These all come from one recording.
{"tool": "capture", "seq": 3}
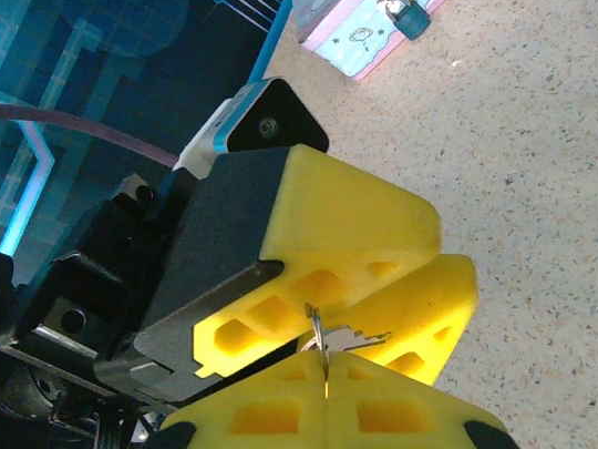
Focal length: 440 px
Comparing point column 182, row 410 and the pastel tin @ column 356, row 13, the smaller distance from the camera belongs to point column 182, row 410.
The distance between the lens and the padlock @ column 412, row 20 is 14.9 inches.
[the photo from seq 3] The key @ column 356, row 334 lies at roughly 4.6 inches from the camera.
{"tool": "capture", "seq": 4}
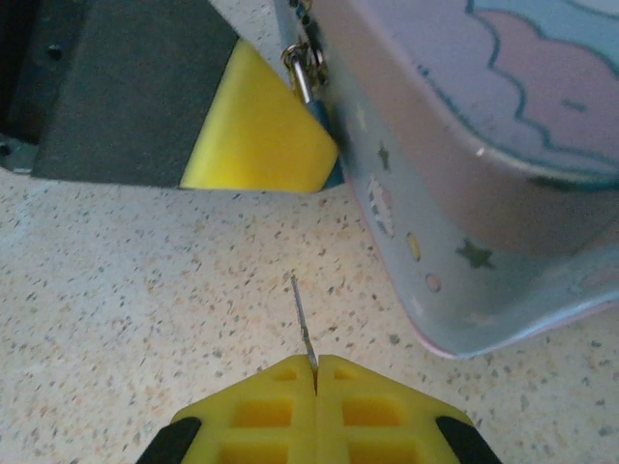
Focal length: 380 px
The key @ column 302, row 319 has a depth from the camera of 5.8 inches.
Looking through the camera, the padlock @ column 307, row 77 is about 4.4 inches away.
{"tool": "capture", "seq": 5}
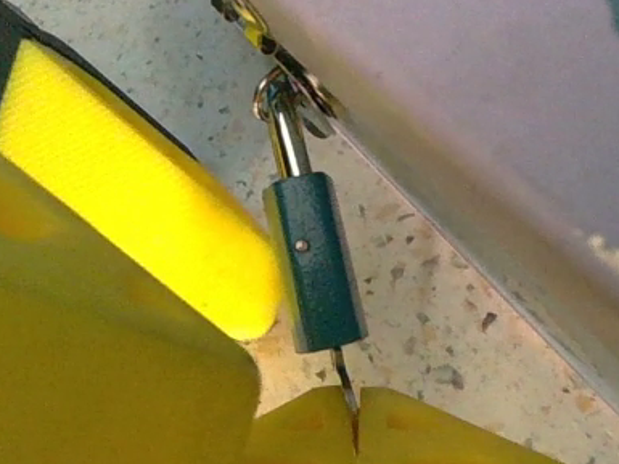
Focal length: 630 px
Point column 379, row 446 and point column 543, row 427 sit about 1.6 inches from each other.
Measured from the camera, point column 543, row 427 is 4.0 inches away.
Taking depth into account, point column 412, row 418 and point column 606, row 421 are 1.5 inches apart.
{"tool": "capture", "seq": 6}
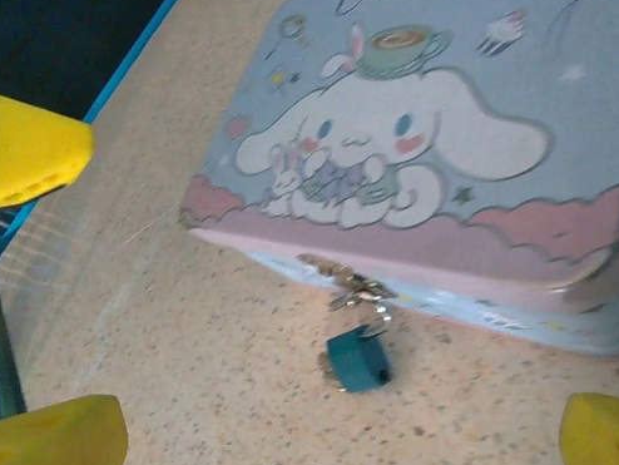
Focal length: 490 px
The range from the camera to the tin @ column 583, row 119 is 4.5 inches.
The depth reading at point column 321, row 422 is 8.4 inches.
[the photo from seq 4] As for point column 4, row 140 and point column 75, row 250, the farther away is point column 75, row 250.
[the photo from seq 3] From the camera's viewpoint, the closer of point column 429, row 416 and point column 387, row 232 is point column 429, row 416.
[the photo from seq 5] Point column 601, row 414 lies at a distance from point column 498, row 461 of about 1.5 inches.
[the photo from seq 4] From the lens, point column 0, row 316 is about 8.1 inches away.
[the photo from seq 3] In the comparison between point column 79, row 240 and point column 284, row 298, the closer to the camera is point column 284, row 298.
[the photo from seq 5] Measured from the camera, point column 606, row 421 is 3.8 inches away.
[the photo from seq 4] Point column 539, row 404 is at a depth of 4.3 inches.
